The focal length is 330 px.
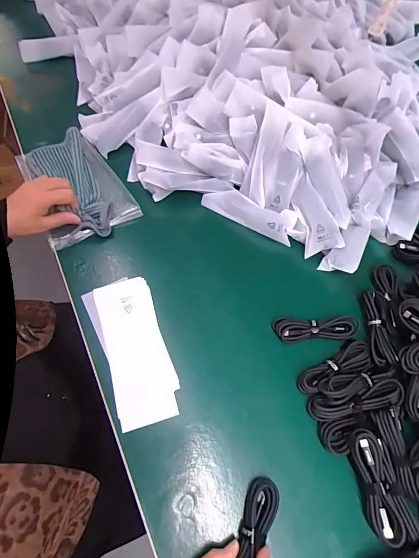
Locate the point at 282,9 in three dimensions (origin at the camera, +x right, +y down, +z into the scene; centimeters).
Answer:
(14.0, -51.9, 63.9)

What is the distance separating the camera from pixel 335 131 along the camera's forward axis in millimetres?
546

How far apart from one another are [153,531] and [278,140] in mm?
545

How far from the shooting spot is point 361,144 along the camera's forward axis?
0.53 m

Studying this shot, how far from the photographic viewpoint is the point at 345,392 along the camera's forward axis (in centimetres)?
39.9

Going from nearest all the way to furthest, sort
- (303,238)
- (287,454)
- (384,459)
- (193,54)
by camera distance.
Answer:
(384,459), (287,454), (303,238), (193,54)

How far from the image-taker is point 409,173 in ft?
1.75

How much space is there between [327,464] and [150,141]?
551 mm

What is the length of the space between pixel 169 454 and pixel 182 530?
0.07m

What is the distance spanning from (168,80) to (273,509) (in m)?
0.64

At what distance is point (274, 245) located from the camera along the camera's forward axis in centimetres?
55.3

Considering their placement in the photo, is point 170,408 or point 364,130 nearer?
point 170,408

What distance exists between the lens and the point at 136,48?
0.64m

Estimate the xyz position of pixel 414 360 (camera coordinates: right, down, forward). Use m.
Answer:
(0.246, 0.097, 0.399)

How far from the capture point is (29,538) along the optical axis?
0.811ft

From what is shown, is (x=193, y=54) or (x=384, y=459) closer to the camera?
(x=384, y=459)

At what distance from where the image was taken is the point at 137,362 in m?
0.44

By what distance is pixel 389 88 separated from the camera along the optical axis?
0.60 meters

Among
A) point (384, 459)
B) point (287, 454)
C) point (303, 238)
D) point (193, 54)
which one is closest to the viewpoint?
point (384, 459)

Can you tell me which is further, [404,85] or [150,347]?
[404,85]

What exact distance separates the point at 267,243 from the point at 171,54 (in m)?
0.40

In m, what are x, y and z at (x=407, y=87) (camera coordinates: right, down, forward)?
(0.366, -0.355, 0.615)

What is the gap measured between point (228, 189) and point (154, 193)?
0.399ft
